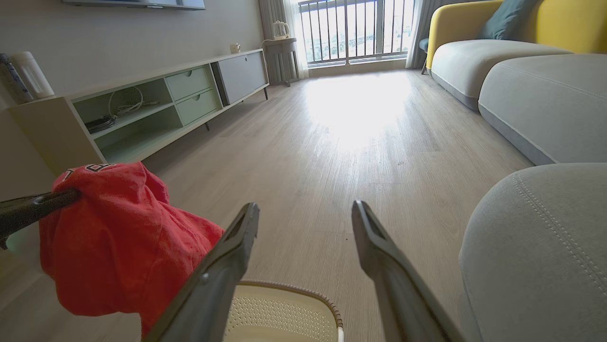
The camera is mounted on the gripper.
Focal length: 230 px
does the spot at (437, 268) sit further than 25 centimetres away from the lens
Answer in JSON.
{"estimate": true}
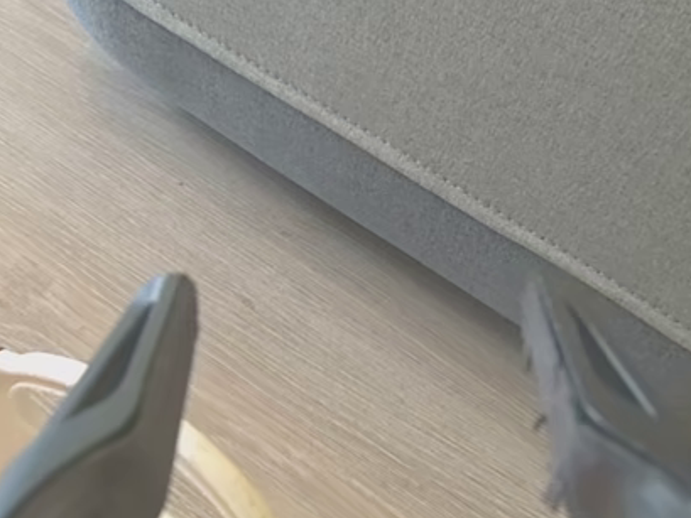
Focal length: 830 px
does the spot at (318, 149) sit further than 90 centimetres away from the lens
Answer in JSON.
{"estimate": false}
